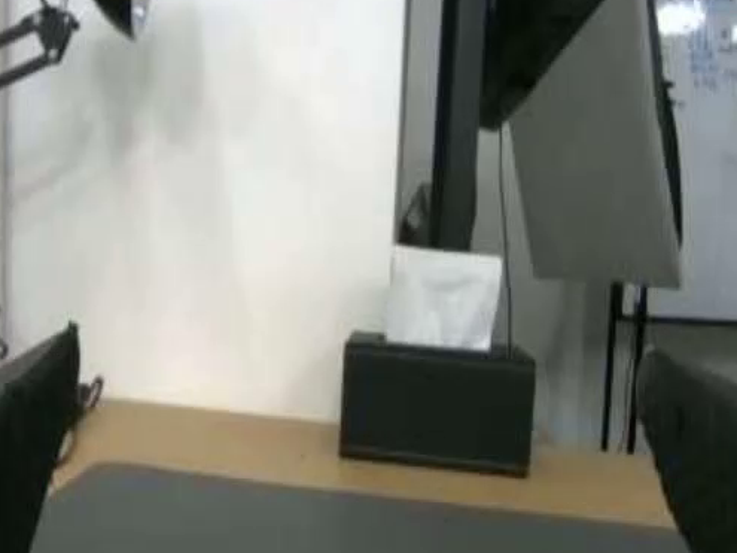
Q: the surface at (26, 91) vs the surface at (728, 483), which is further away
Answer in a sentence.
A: The more distant is the surface at (26, 91).
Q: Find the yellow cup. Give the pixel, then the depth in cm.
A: I'd need a view that shows the yellow cup, and this one doesn't.
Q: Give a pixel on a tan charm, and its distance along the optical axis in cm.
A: There isn't a tan charm in this view.
